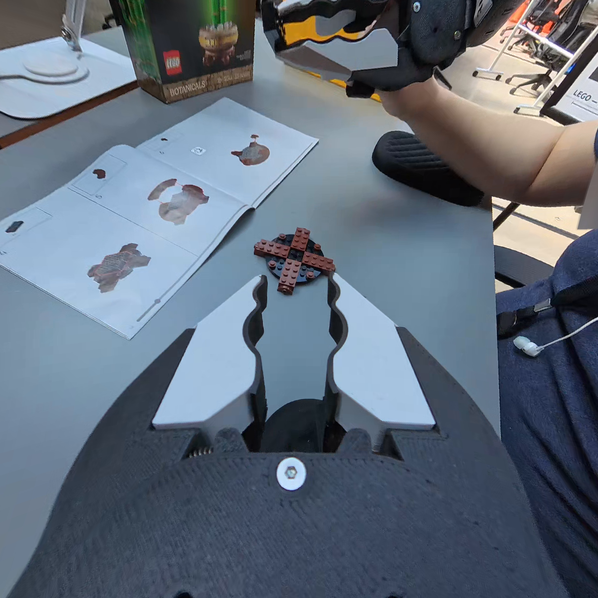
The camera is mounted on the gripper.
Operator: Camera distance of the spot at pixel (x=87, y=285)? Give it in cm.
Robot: 21.8
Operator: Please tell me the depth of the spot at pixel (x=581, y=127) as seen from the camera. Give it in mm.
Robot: 297
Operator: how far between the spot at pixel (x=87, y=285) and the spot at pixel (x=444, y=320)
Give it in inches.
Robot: 13.6
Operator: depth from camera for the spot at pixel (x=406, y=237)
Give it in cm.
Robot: 32.4
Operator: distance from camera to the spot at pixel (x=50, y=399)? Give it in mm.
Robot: 173
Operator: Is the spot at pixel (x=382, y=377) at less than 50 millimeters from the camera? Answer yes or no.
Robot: No
